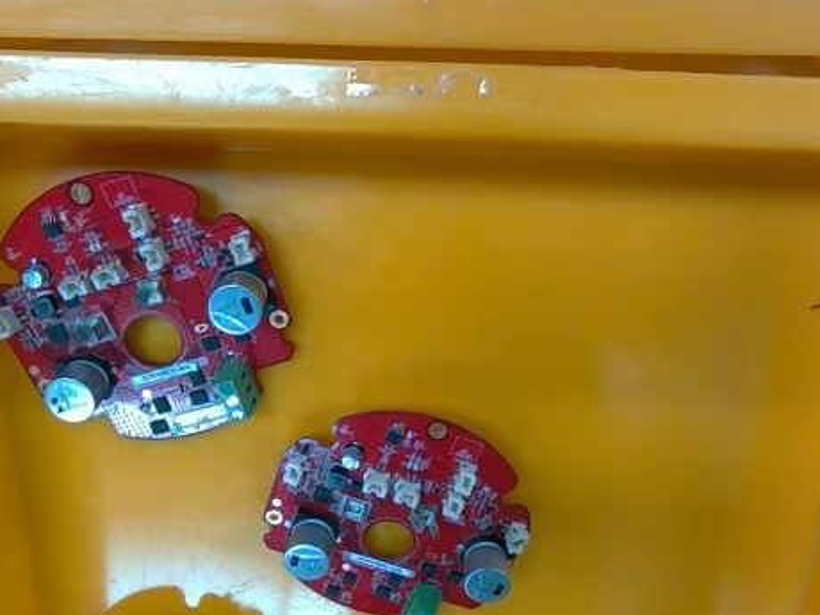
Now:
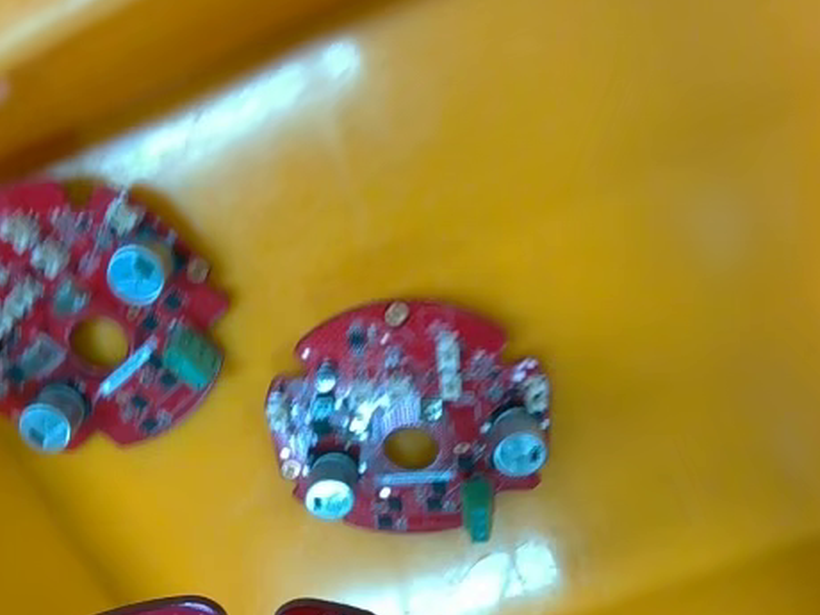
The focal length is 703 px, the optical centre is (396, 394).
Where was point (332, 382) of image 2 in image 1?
[356, 464]
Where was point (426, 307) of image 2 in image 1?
[462, 435]
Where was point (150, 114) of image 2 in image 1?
[300, 172]
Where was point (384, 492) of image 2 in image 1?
[345, 566]
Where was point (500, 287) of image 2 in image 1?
[521, 438]
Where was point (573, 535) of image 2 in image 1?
out of view
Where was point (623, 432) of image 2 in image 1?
[562, 589]
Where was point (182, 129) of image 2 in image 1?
[323, 197]
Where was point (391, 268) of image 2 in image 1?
[442, 386]
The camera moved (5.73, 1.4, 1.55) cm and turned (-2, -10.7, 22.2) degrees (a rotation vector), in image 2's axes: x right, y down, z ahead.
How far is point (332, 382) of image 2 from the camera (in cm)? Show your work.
In image 1: (356, 464)
Lens distortion: small
Without the rotation = (356, 464) rotated by (2, 10.7, -22.2) degrees = (510, 425)
Parallax in x = 510 - 332 = 178 px
Pixels from centre = 510 - 396 = 114 px
Depth = (focal length * move right - pixels from centre * move ahead) / parallax = (703 * 5.73 - 114 * 1.55) / 178 = (4028.19 - 176.7) / 178 = 3851.49 / 178 = 21.6 cm
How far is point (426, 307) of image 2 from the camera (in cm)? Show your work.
In image 1: (462, 435)
Lens distortion: small
Without the rotation = (462, 435) rotated by (2, 10.7, -22.2) degrees = (601, 357)
Parallax in x = 601 - 426 = 175 px
Pixels from centre = 601 - 396 = 205 px
Depth = (focal length * move right - pixels from centre * move ahead) / parallax = (703 * 5.73 - 205 * 1.55) / 175 = (4028.19 - 317.75) / 175 = 3710.44 / 175 = 21.2 cm
